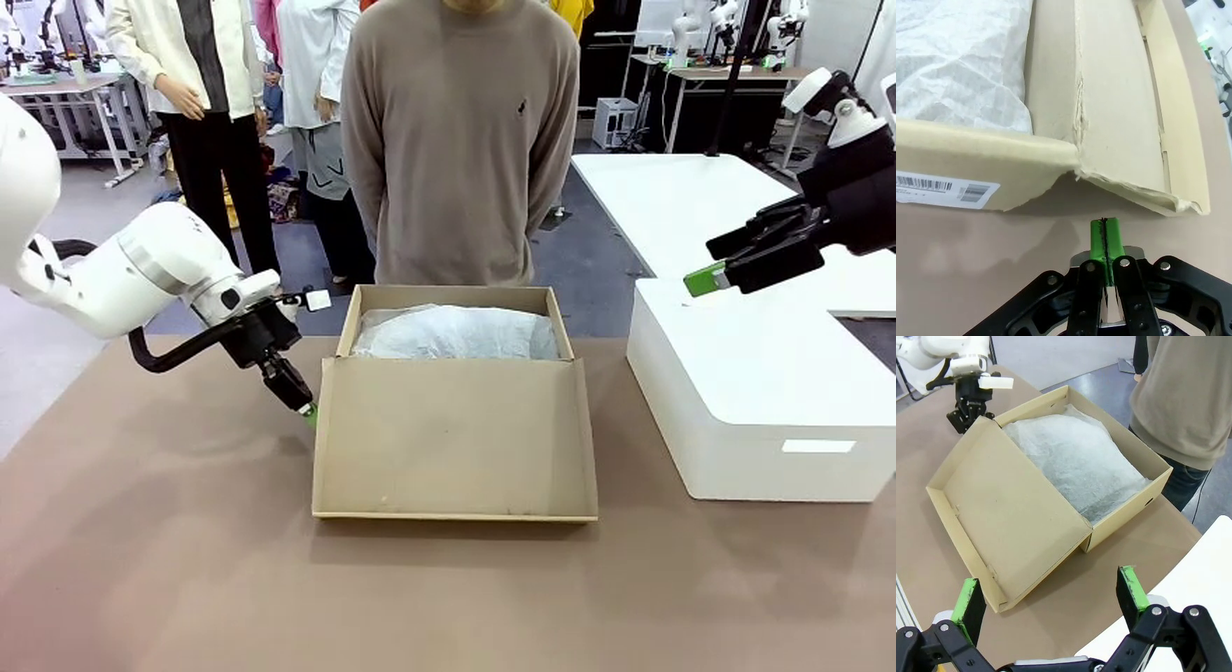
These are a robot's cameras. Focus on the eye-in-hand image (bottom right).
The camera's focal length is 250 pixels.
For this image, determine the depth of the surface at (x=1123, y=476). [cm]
Maybe 48.3 centimeters.

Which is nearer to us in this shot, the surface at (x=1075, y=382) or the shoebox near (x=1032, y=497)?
Closer: the shoebox near (x=1032, y=497)

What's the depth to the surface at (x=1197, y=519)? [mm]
About 1500 millimeters.

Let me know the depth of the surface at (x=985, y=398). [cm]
53.0 centimeters or so.

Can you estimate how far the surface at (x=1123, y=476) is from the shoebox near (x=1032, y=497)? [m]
About 0.181 meters, straight-line.

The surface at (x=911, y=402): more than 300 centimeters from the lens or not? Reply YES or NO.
NO

